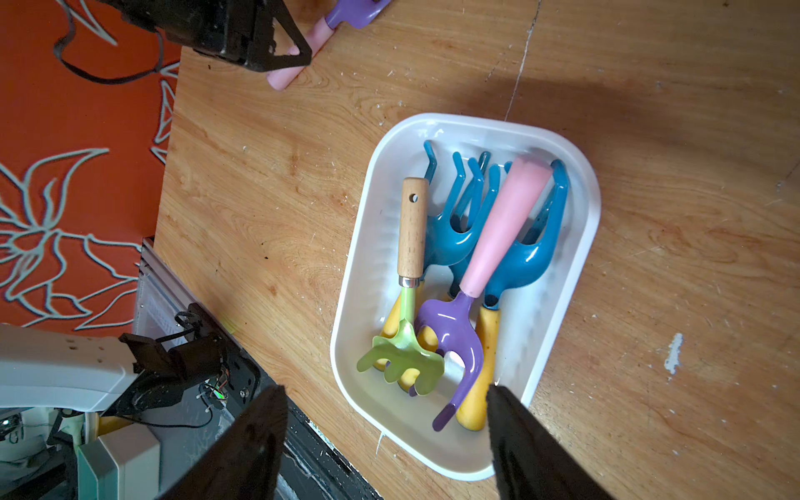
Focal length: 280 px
- Which is closer to where the photo was taken from, the pink handle @ (531, 172) or the yellow handle @ (471, 415)?
- Pretty sure it's the pink handle.
